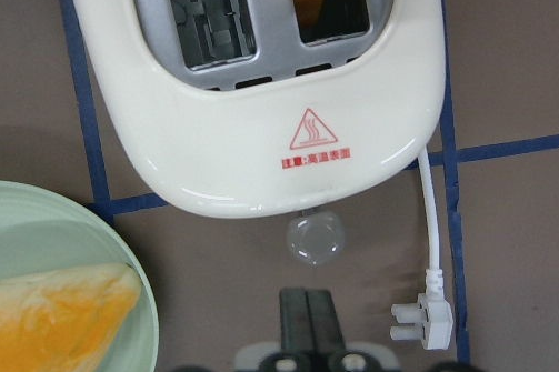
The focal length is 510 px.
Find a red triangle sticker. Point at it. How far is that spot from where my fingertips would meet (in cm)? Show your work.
Where the fingertips would meet: at (305, 325), depth ≈ 16.0 cm
Red triangle sticker: at (312, 132), depth ≈ 18.5 cm
Ahead = object depth − fingertip depth = 18.5 − 16.0 = 2.5 cm
Right of the fingertips ≈ 0.4 cm
Down from the fingertips ≈ -6.0 cm
Distance = √(ahead² + right² + down²) = √(2.5² + 0.4² + (-6.0)²) = 6.5 cm
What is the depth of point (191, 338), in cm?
35.2
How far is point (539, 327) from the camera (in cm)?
38.1
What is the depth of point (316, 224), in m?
0.21
